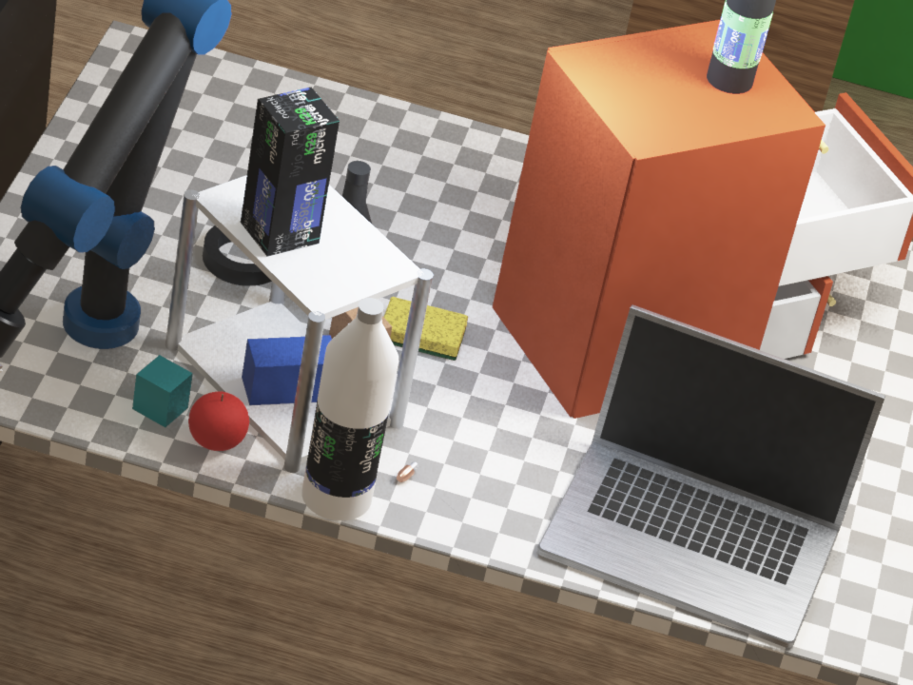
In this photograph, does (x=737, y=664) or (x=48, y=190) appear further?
(x=737, y=664)

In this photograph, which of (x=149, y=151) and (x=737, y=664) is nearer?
(x=149, y=151)

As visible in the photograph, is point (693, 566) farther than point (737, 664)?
No

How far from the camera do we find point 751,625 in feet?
12.024

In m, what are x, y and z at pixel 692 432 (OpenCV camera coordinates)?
(0.300, 0.114, 3.820)

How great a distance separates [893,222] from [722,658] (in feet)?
3.454

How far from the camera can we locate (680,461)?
151.38 inches

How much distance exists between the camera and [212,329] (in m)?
3.923

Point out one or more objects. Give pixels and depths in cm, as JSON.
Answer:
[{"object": "laptop", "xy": [714, 477], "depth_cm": 383.9}, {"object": "sponge", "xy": [436, 330], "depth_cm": 396.9}]

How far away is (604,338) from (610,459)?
0.155m

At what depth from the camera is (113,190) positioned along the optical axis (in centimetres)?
376.0

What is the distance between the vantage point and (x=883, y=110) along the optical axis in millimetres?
6007

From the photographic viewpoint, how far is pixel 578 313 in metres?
3.845

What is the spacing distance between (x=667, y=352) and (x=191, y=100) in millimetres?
905

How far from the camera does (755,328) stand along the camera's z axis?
3.968m

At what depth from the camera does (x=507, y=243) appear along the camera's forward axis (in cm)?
398.7

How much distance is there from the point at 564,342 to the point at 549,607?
3.305ft

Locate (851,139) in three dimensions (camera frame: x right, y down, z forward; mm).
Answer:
(533, -274, 4064)
